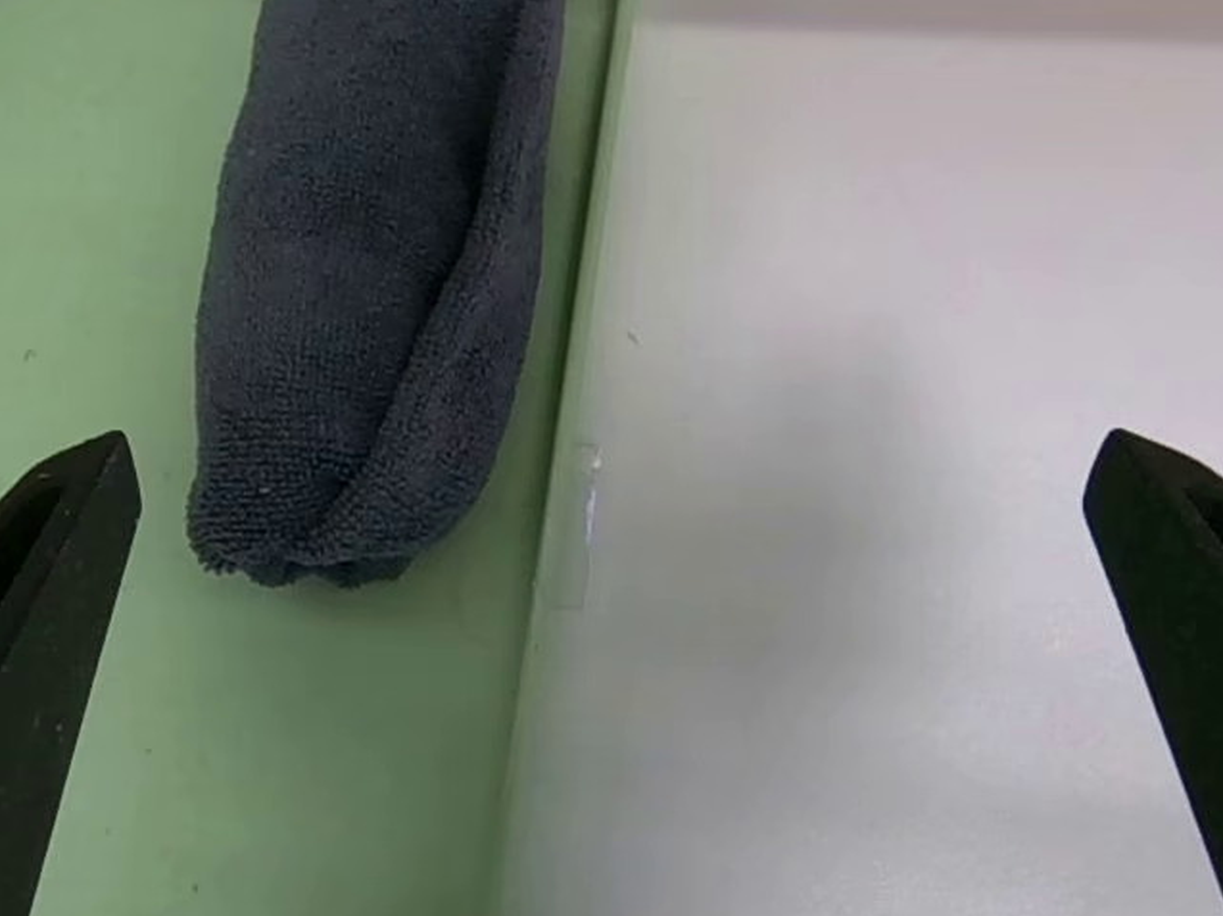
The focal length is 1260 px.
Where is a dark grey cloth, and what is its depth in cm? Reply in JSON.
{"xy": [375, 256], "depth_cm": 19.2}
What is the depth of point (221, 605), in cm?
24.1
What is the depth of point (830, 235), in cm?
23.4
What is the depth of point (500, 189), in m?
0.199
